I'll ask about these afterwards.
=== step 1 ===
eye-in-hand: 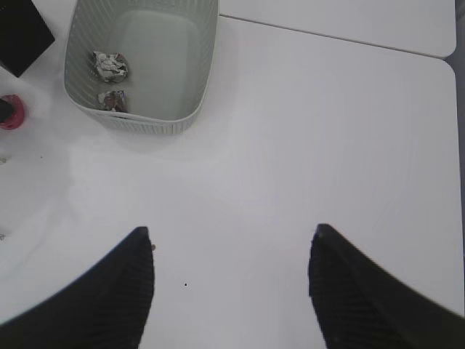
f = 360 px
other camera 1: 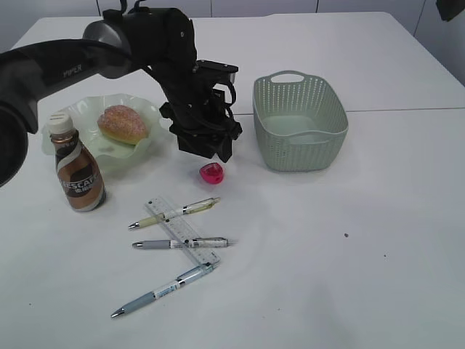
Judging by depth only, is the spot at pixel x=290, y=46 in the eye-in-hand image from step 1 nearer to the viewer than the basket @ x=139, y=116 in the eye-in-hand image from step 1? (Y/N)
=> N
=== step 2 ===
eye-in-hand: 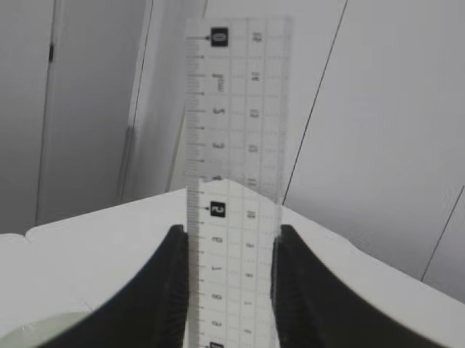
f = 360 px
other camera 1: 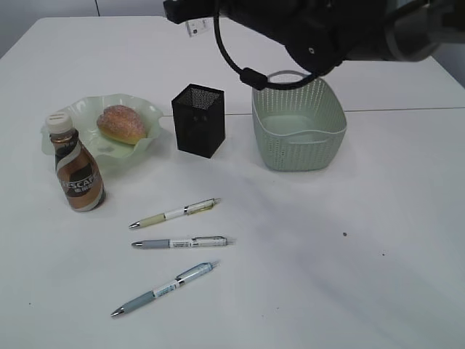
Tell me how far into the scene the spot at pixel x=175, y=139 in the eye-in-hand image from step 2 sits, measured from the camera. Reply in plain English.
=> 53.4 inches from the camera.
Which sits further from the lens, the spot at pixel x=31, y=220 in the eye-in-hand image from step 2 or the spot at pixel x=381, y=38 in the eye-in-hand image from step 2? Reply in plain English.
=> The spot at pixel x=31, y=220 in the eye-in-hand image from step 2 is the farther one.
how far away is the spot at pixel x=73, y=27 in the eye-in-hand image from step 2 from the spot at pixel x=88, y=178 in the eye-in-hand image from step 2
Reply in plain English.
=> Around 22.2 inches.
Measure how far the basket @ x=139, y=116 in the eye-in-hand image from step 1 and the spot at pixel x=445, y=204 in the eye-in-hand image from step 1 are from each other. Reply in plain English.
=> It's about 16.6 inches.
